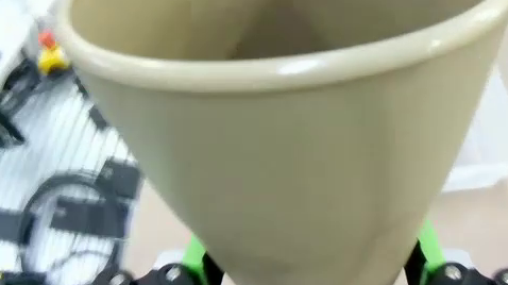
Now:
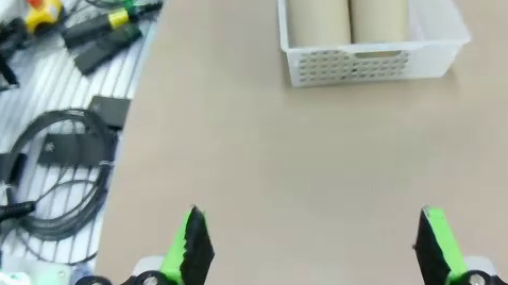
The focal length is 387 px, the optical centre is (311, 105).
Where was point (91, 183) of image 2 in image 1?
[105, 257]
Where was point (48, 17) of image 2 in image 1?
[60, 61]
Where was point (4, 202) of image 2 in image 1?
[18, 268]
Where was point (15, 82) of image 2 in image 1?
[24, 139]
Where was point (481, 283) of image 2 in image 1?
on the gripper
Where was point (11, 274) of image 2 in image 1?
out of view
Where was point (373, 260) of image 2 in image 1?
out of view
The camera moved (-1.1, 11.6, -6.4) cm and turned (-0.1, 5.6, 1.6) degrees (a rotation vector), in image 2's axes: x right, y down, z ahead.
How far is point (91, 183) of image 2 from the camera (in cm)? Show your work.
Match in image 1: (105, 257)
Lens distortion: too large to triangulate
Depth ≈ 52.1 cm
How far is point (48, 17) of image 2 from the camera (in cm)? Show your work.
Match in image 1: (60, 61)
Lens distortion: too large to triangulate
Depth ≈ 71.6 cm
